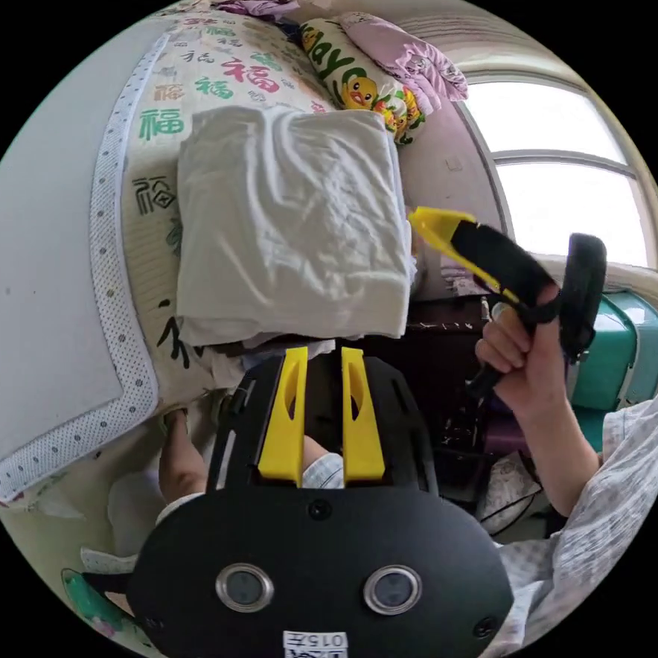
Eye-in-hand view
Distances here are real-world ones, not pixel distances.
distance between pixel [377, 444] and pixel [253, 444] - 4.4 centimetres
pixel [253, 444] depth - 6.4 centimetres
pixel [253, 423]/pixel [424, 506] farther from lens - pixel [253, 423]
lens-to-pixel [357, 446] distance - 6.5 centimetres
direct distance pixel [357, 446]–pixel [350, 480] - 1.2 centimetres
pixel [377, 444] distance from lens - 6.6 centimetres
